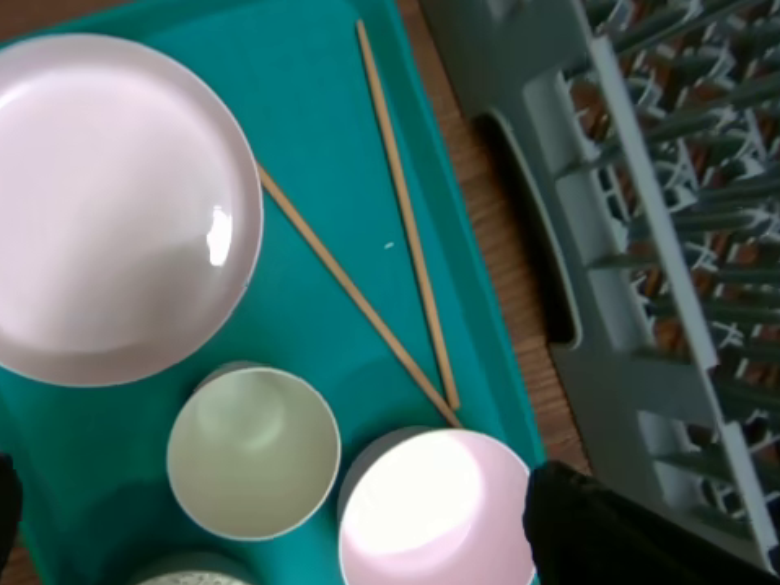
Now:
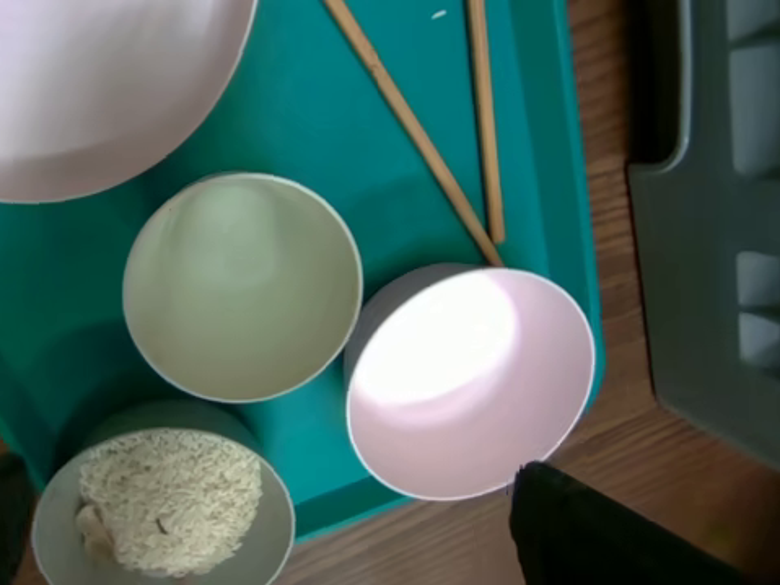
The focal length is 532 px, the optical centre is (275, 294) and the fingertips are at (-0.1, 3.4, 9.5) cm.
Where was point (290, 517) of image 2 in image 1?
out of view
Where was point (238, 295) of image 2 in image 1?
[247, 458]
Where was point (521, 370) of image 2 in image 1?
[490, 522]
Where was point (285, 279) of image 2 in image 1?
[285, 444]
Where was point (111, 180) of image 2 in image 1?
[150, 369]
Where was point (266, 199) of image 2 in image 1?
[266, 384]
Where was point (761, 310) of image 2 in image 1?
[667, 459]
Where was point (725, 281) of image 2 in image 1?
[634, 434]
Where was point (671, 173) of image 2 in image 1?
[578, 350]
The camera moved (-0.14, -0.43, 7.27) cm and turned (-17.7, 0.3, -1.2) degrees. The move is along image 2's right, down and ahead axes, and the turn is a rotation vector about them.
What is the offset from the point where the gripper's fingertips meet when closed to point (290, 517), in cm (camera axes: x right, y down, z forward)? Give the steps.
Match in image 1: out of view, so can't triangulate
Estimated depth ≈ 25.5 cm
Right of the camera = (x − centre x) × depth ÷ focal length = (290 − 275) × 25.5 ÷ 532 = 0.7 cm
Down from the camera = (y − centre y) × depth ÷ focal length = (517 − 294) × 25.5 ÷ 532 = 10.7 cm
Offset = (right, down, depth) − fingertips = (0.7, 10.7, 25.5) − (-0.1, 3.4, 9.5) = (0.8, 7.3, 16.0) cm
Between the fingers? no
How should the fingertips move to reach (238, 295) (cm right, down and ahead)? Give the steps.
Match in image 1: (247, 458)
Lens distortion: small
With the camera's turn undone = (247, 458) rotated by (17.7, -0.3, 1.2) degrees = (244, 288)
Shift in y = 288 − 295 = -7 px, too small to triangulate
Estimated depth ≈ 25.0 cm
Right of the camera = (x − centre x) × depth ÷ focal length = (238 − 275) × 25.0 ÷ 532 = -1.7 cm
Down from the camera = (y − centre y) × depth ÷ focal length = (295 − 294) × 25.0 ÷ 532 = 0.0 cm
Offset = (right, down, depth) − fingertips = (-1.7, 0.0, 25.0) − (-0.1, 3.4, 9.5) = (-1.6, -3.4, 15.5) cm
Between the fingers? no
